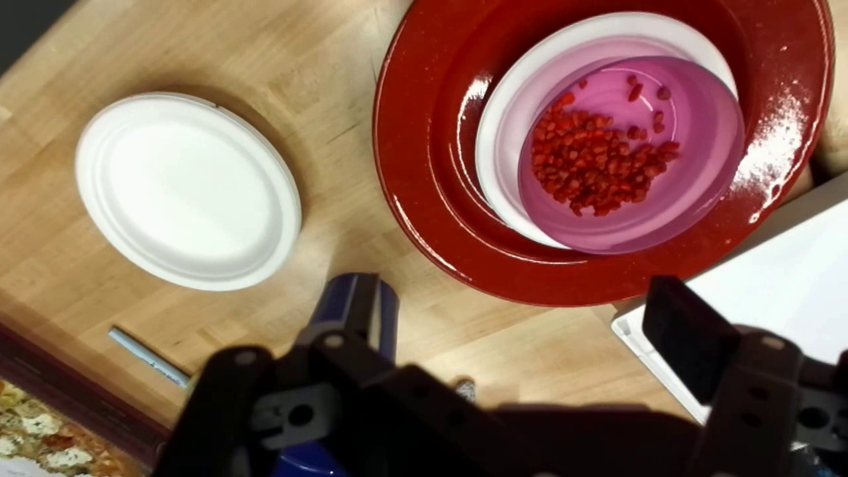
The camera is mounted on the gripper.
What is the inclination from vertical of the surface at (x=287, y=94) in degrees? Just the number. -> 90
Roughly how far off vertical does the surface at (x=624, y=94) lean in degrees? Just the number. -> 87
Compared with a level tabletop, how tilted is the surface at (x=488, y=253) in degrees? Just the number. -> 22
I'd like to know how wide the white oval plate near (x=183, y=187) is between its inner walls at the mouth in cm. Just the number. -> 13.7
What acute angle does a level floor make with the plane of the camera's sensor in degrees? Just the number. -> 34
